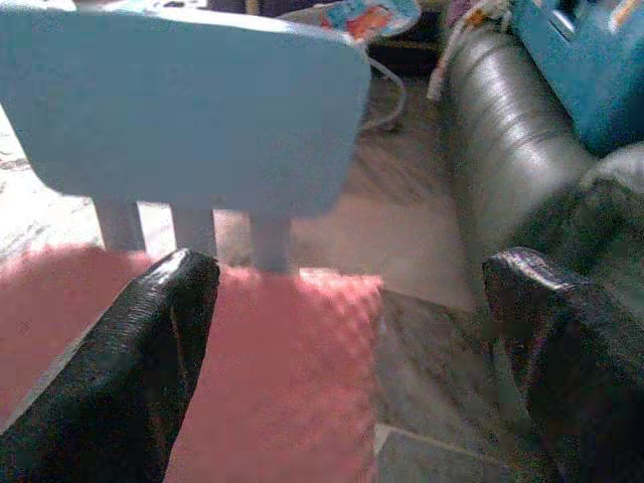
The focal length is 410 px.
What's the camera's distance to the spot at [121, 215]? about 45.2 centimetres
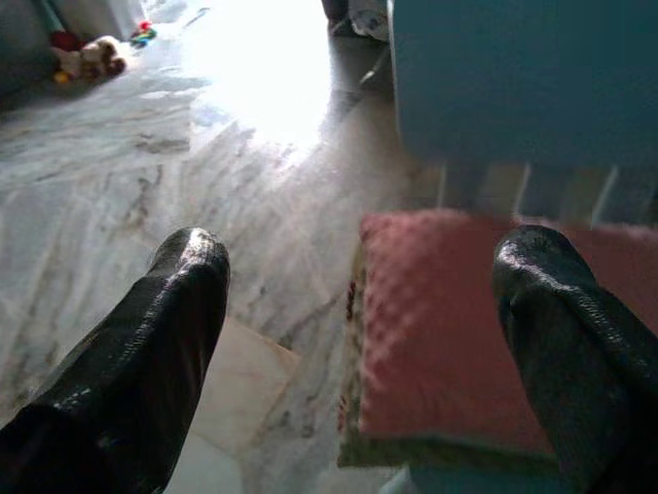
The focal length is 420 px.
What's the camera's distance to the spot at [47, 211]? about 106.4 centimetres
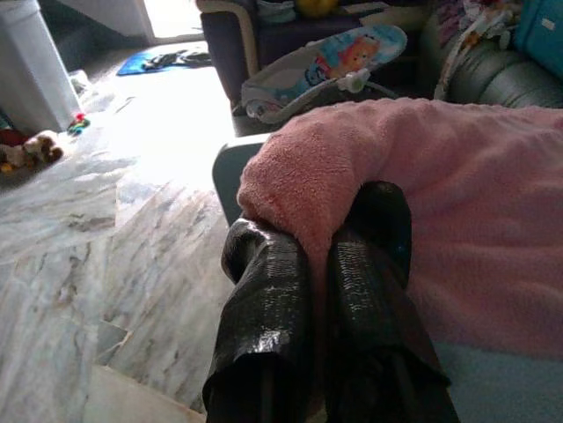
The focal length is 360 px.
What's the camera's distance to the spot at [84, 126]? about 172.5 centimetres
